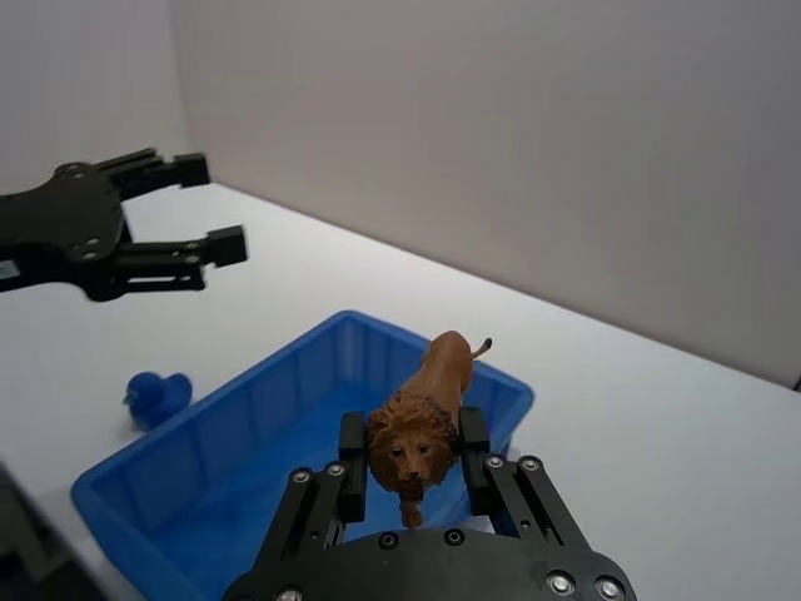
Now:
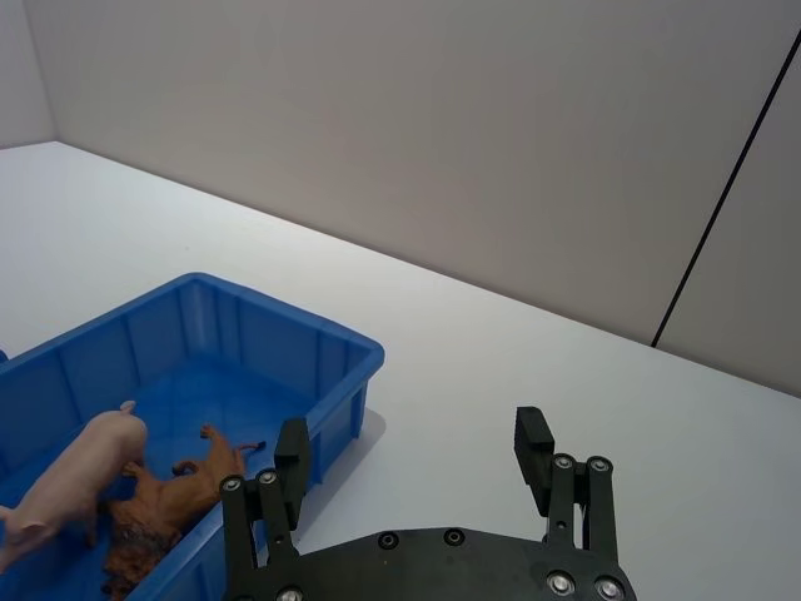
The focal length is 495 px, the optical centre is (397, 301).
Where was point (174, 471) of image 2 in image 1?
hidden
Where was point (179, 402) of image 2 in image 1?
[336, 430]
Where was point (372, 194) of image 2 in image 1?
[493, 227]
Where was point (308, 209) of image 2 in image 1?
[427, 240]
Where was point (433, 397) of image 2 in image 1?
[570, 434]
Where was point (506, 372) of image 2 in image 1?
[641, 411]
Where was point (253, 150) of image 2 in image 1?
[376, 185]
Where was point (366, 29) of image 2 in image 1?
[495, 73]
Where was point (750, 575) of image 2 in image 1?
out of view
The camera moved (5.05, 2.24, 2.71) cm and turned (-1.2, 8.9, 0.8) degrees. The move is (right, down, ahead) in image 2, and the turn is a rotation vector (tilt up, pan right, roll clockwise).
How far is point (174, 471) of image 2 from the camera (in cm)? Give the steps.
Match in image 1: hidden, so can't triangulate
Estimated depth ≈ 30.6 cm
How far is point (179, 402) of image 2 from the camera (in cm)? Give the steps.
Match in image 1: (336, 430)
Lens distortion: small
Corrected for the turn = (336, 430) rotated by (1.2, -8.9, -0.8) degrees = (258, 424)
Shift in x = 258 - 179 = 79 px
Pixels from centre = 258 - 397 = -139 px
Depth = (focal length * move right - pixels from centre * move ahead) / shift = (495 * 5.05 - (-139) * 2.71) / 79 = (2499.75 - (-376.69)) / 79 = 2876.44 / 79 = 36.4 cm
